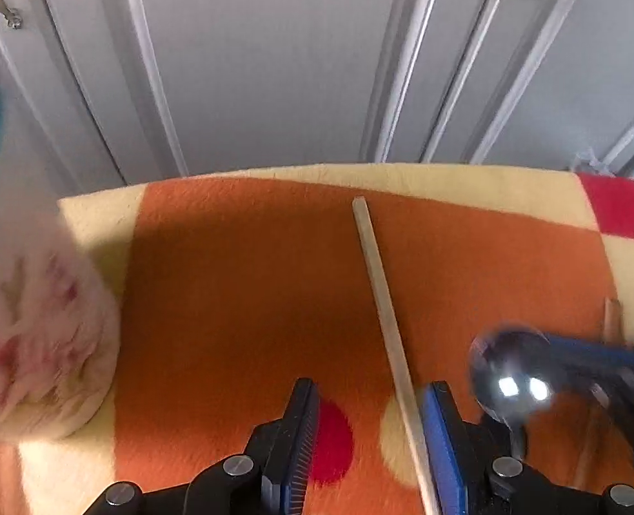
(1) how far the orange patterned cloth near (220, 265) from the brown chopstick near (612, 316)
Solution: Roughly 20.8 cm.
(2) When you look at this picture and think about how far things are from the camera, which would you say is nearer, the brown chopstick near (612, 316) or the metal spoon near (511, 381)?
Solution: The metal spoon.
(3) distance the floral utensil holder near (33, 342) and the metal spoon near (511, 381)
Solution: Roughly 16.5 cm.
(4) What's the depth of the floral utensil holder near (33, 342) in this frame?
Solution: Roughly 9.0 cm.
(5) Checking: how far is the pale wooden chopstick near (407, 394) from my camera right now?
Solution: Roughly 15.3 cm.
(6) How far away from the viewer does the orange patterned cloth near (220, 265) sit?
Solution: Roughly 17.9 cm.
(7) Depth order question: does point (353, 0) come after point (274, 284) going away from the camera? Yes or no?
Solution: Yes.
